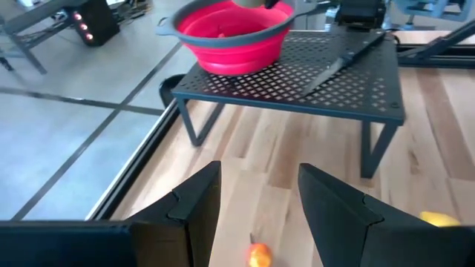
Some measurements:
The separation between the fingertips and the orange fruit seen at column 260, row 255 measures 23.3 centimetres.
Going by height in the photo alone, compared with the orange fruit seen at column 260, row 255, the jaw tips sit higher.
